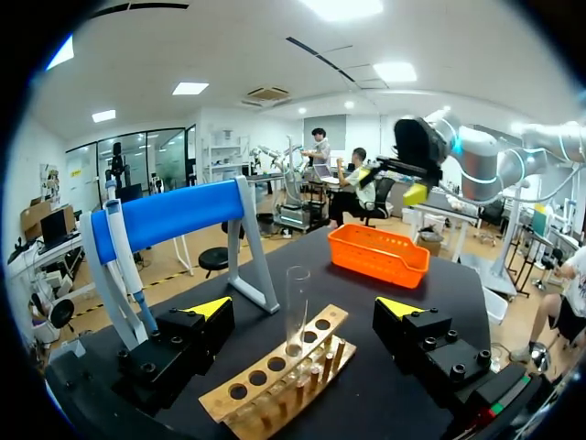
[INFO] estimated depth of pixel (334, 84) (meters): 3.0
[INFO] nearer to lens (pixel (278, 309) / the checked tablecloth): Not visible.
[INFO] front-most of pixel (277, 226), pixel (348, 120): pixel (277, 226)
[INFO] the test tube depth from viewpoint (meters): 0.2
